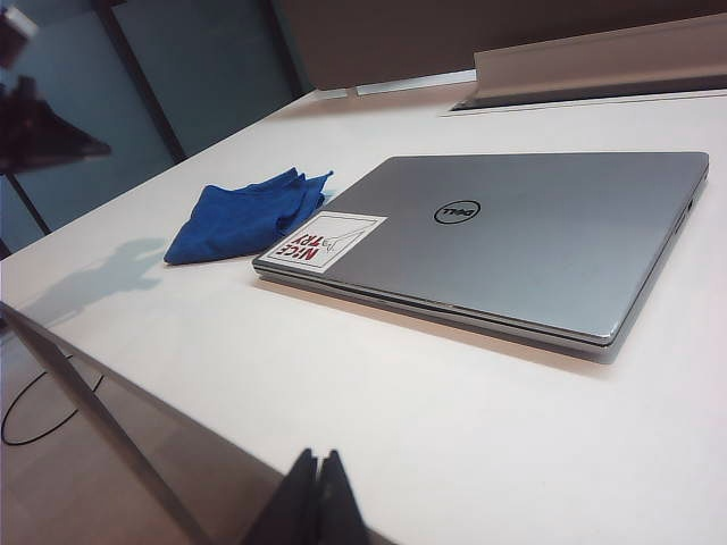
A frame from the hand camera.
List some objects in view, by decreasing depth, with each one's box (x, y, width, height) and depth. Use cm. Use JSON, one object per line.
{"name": "blue cloth", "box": [164, 168, 169, 97], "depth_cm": 60.9}
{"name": "silver laptop", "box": [253, 152, 456, 200], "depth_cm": 35.4}

